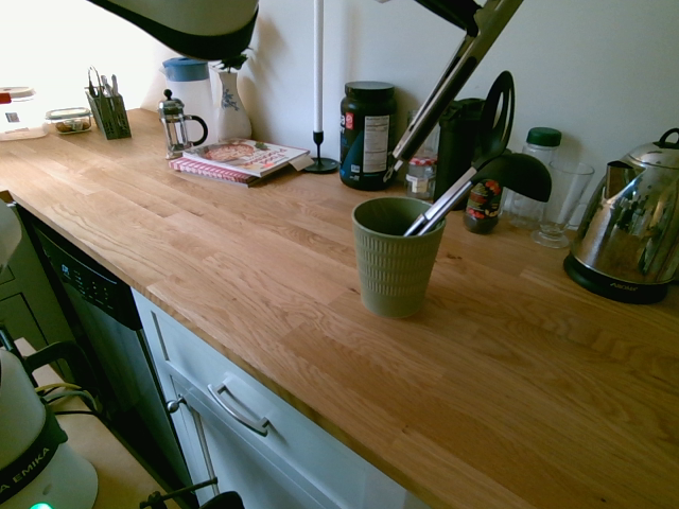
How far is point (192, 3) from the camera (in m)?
0.324
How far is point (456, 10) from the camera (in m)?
0.436
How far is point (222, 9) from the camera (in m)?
0.332
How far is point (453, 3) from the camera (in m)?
0.432
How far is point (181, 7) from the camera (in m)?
0.326
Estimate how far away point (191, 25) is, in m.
0.334
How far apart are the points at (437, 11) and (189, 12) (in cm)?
26.6
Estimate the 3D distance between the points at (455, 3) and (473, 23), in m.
0.032
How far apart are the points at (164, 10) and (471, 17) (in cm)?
30.9
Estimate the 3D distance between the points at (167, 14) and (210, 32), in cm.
3.4
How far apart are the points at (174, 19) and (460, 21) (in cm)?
29.2
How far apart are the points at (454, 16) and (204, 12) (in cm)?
26.1
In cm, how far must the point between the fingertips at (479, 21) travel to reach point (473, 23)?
1.4
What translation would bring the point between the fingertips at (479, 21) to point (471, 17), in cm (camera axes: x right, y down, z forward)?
-1.2, 0.2, -1.2
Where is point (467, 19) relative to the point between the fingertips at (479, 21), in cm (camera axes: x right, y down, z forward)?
-1.7, 0.5, -1.3
